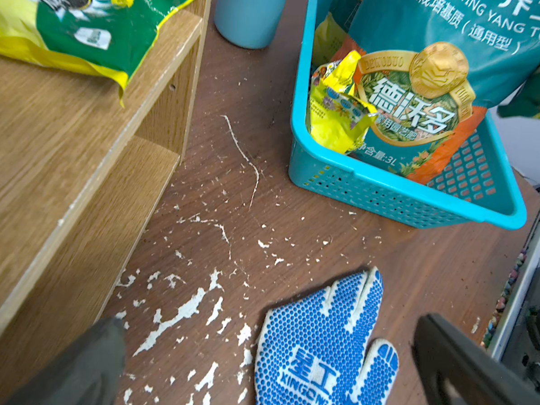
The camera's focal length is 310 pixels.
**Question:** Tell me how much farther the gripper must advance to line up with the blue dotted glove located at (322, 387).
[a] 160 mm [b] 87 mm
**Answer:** [b]

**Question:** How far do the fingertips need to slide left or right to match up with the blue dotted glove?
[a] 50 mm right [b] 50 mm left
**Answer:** [a]

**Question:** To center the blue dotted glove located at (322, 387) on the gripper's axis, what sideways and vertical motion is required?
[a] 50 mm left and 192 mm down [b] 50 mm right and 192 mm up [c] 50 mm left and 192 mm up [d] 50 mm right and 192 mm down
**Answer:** [d]

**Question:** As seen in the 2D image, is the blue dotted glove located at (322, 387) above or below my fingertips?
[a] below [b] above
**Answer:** [a]

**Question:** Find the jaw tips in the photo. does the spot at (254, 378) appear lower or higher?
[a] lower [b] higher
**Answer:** [a]

